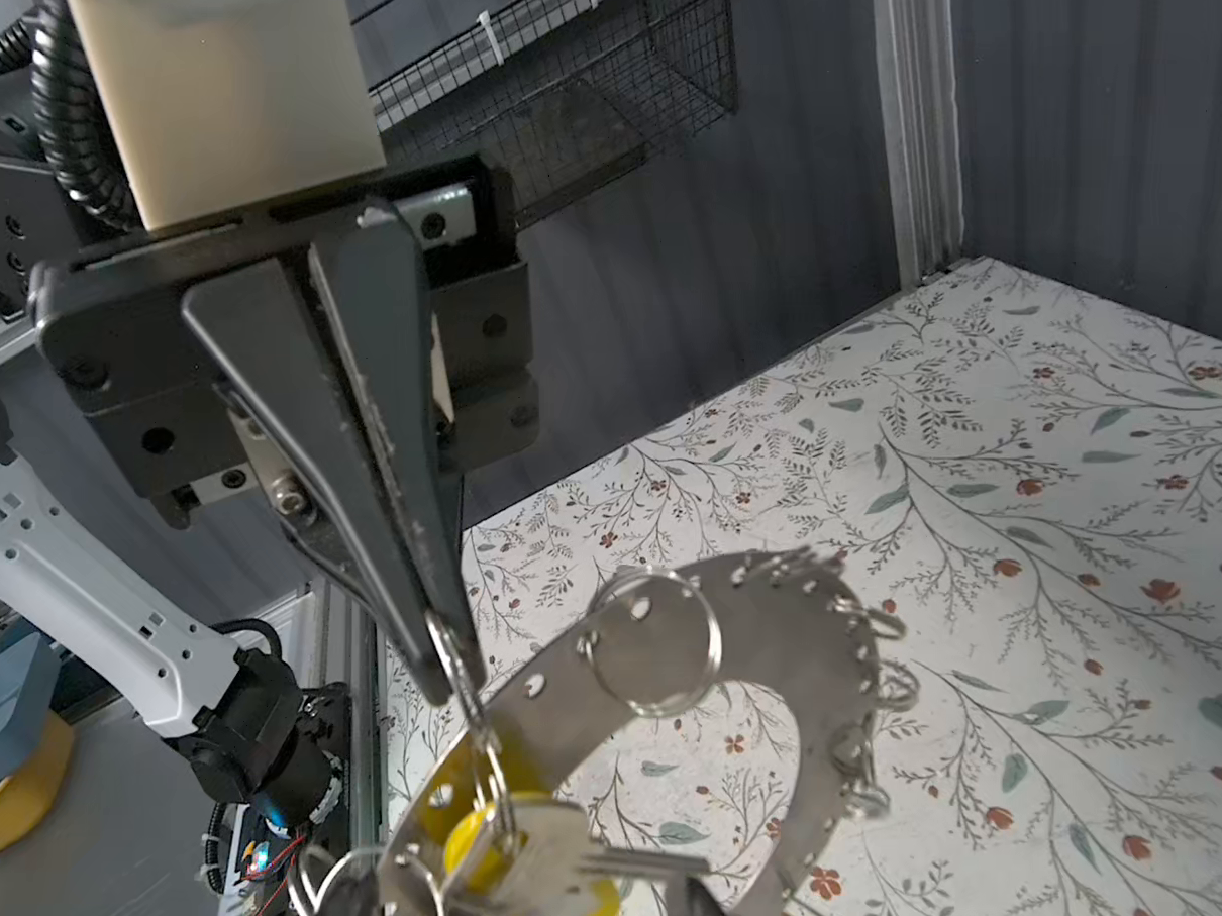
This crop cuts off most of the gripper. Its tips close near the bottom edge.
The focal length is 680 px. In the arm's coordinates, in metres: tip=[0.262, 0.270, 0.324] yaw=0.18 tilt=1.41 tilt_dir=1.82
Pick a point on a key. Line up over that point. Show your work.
Key: pixel (535, 875)
Going straight down, the gripper lands: below the image
Offset right in the image ≈ -0.002 m
Offset up in the image ≈ 0.013 m
Image right, in the arm's axes = (cos(yaw), sin(yaw)) = (cos(0.18), sin(0.18)) = (0.984, 0.179)
Image up, in the arm's axes = (-sin(yaw), cos(yaw)) = (-0.179, 0.984)
Move = offset right × image right + offset up × image up = -0.002 × (0.984, 0.179) + 0.013 × (-0.179, 0.984) = (-0.004, 0.012) m
Target = tip + move = (0.262, 0.270) + (-0.004, 0.012) = (0.258, 0.282) m
Distance to move = √((-0.004)² + 0.012²) = 0.013 m
Already lined up (within 0.02 m)? 0.013 < 0.02, so yes
